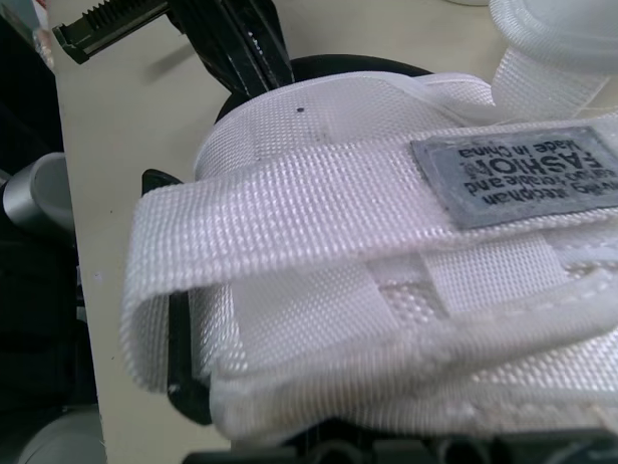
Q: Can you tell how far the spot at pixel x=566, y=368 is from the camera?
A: about 69 millimeters
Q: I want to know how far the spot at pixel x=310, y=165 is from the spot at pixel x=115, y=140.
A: about 175 millimeters
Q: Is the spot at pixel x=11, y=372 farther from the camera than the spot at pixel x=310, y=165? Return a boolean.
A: true
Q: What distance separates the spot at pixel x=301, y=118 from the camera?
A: about 94 millimeters
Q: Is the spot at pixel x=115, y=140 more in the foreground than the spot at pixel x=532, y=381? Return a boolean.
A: false
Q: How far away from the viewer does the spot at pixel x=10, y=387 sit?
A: about 266 millimeters
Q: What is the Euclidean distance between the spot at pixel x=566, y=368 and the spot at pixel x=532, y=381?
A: about 7 millimeters
